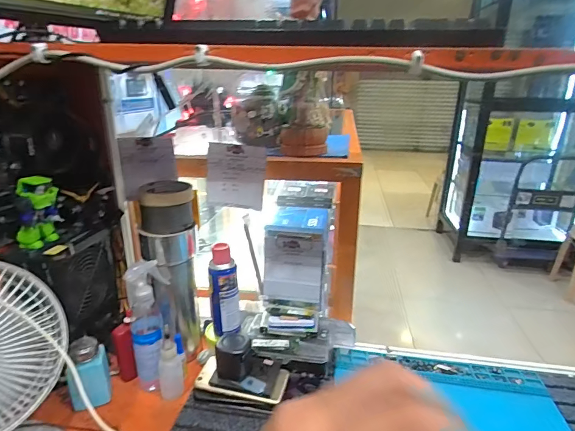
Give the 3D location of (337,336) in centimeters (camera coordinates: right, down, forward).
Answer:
(9.3, 22.8, 69.9)

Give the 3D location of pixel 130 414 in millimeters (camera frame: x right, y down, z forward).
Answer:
(-248, 314, 589)

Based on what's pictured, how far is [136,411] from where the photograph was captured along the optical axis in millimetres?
597

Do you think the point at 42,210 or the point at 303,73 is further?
the point at 303,73

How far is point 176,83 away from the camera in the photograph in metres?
0.848

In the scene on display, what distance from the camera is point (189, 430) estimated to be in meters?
0.545

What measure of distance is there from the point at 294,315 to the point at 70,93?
1.765ft

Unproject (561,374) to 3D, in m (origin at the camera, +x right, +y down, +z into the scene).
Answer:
(0.484, 0.280, 0.658)

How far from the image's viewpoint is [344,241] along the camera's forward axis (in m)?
0.688

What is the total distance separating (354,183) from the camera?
2.084 ft

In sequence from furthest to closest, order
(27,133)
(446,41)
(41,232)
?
(41,232), (27,133), (446,41)

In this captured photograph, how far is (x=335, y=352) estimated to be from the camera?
68.9 centimetres

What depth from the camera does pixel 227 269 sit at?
25.59 inches

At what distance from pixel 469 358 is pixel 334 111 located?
2050 millimetres

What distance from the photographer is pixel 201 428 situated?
1.802 feet

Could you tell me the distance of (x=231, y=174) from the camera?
2.083 ft

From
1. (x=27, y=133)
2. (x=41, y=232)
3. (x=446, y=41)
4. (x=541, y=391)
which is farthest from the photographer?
(x=541, y=391)

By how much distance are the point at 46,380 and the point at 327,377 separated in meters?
0.406

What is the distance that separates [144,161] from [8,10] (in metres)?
0.266

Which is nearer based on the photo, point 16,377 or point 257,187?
point 16,377

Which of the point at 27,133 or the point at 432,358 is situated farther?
the point at 432,358

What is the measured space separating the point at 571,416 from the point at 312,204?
2.623 ft

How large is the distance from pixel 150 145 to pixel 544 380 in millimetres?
789
